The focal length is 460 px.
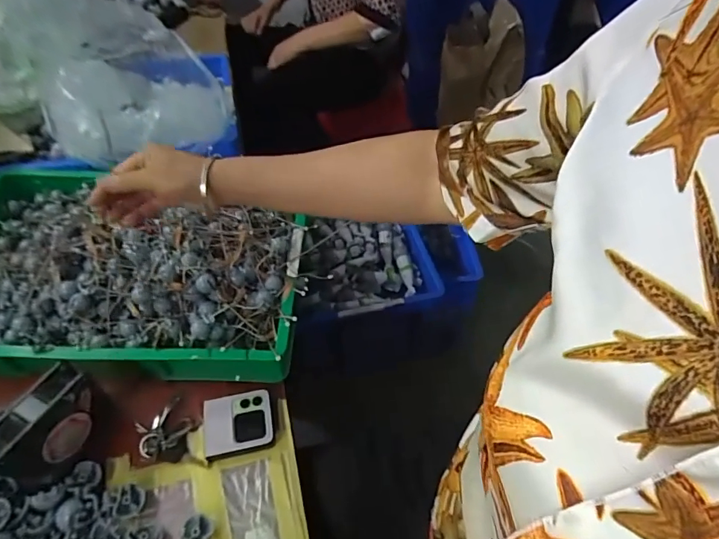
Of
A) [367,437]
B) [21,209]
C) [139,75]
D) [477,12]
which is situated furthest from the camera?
[477,12]

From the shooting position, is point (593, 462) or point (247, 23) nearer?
point (593, 462)

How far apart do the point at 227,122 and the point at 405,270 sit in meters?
0.527

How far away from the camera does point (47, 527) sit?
21.29 inches

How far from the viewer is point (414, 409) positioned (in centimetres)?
131.5

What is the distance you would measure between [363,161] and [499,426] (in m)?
0.268

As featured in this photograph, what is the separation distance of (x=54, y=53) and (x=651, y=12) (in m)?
1.251

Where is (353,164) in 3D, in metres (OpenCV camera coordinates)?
(-0.005, -0.098, 0.428)

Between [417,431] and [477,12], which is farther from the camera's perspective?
[477,12]

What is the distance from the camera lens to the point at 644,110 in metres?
0.204

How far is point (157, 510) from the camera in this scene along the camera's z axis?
56.7 cm

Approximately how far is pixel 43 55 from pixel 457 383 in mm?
1327

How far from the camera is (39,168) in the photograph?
3.001ft

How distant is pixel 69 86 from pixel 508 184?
91.7cm

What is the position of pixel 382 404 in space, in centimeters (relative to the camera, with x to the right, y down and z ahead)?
(6.4, 38.0, 129.8)

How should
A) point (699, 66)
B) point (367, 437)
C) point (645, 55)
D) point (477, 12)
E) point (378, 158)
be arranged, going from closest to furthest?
point (699, 66) → point (645, 55) → point (378, 158) → point (367, 437) → point (477, 12)

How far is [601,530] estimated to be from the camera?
180 mm

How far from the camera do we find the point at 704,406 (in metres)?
0.153

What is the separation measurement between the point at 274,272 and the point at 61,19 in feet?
2.959

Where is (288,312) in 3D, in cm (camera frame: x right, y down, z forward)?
(-10.5, 6.2, 67.3)

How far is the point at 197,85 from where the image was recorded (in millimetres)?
1090

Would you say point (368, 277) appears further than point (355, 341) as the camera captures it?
No

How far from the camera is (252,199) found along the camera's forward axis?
0.473m
